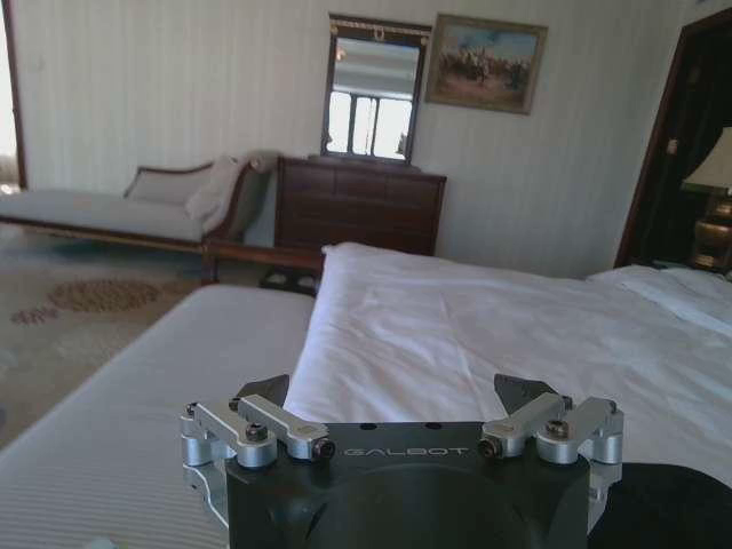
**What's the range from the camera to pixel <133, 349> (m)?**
1.13

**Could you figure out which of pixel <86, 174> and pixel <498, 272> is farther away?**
pixel <86, 174>

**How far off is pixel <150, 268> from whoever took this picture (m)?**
3.14

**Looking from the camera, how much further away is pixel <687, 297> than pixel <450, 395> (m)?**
0.72

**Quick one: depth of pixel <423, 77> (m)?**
3.30

